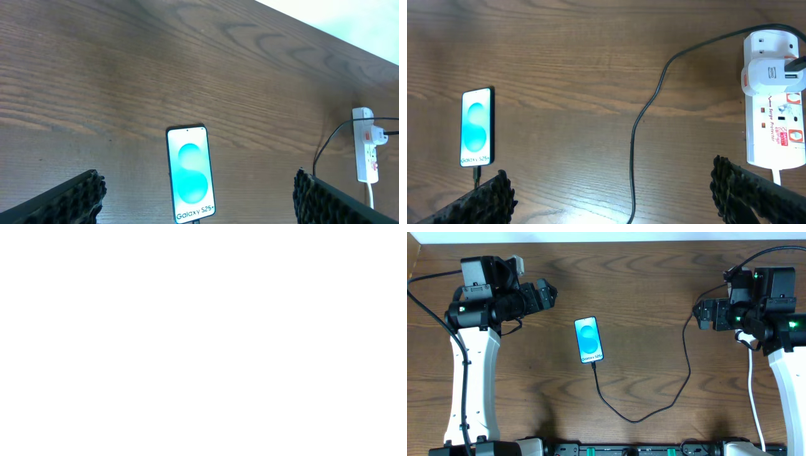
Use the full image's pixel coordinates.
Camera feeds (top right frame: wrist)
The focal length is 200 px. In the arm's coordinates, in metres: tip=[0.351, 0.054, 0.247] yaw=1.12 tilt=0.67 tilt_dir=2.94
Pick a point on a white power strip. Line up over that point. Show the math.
White power strip: pixel (776, 134)
Going straight down, the gripper lands at: (634, 164)
Offset right in the picture ≈ 0.197 m
Offset up in the picture ≈ 0.043 m
Picture right, in the arm's axes = (cos(yaw), sin(yaw)) = (cos(1.12), sin(1.12)) = (0.436, 0.900)
Picture up, in the arm's axes = (-sin(yaw), cos(yaw)) = (-0.900, 0.436)
Move = offset right × picture right + offset up × picture up = 0.197 × (0.436, 0.900) + 0.043 × (-0.900, 0.436) = (0.047, 0.196) m
Goal = tip + move = (0.351, 0.054) + (0.047, 0.196) = (0.398, 0.250) m
Distance to move = √(0.047² + 0.196²) = 0.202 m
Already lined up (within 0.02 m)? 0.202 ≥ 0.02, so no
